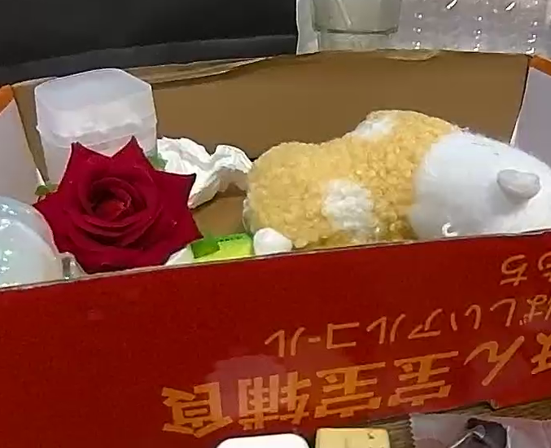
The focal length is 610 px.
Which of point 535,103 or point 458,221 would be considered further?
point 535,103

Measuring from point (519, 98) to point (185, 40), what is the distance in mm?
248

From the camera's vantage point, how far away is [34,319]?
0.138 meters

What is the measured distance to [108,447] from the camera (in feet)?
0.540

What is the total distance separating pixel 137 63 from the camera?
453 mm

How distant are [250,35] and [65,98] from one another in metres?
0.247

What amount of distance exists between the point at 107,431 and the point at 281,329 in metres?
0.059

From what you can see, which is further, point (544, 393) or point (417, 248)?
point (544, 393)

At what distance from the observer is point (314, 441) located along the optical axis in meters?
0.165

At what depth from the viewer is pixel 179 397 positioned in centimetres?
15.9

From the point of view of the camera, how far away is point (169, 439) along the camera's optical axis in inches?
6.56

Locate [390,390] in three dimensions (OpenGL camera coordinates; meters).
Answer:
(0.034, -0.048, -0.172)

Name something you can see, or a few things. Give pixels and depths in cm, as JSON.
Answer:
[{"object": "red rose", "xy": [113, 206], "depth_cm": 20.8}, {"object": "red cardboard box", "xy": [308, 361], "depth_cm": 16.0}, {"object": "plush toy", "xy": [414, 190], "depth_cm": 23.5}]

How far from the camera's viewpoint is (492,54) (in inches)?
14.47

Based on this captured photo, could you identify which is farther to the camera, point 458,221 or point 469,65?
point 469,65

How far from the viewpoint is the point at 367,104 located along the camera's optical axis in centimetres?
36.8

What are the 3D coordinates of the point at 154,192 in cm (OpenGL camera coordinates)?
(-4.2, 1.1, -20.9)

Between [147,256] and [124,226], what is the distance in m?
0.015
